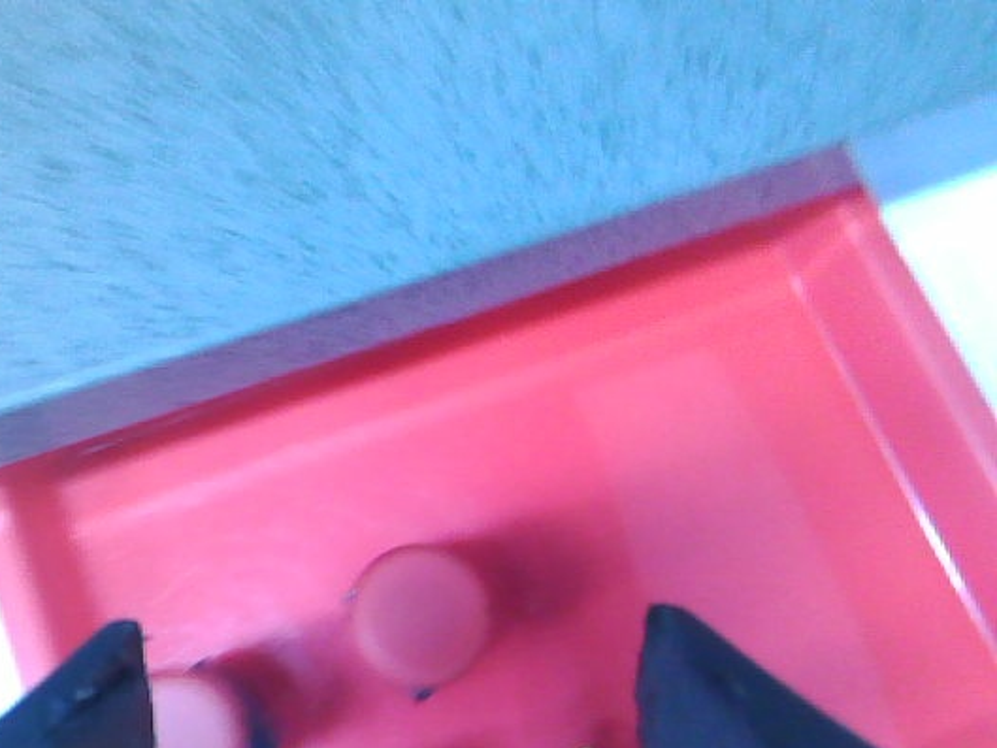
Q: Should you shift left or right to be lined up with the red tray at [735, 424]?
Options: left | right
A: right
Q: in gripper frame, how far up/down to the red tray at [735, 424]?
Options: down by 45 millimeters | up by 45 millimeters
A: down by 45 millimeters
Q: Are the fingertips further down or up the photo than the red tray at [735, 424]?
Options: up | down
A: down
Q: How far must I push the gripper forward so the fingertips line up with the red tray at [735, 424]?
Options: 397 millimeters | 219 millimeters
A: 219 millimeters
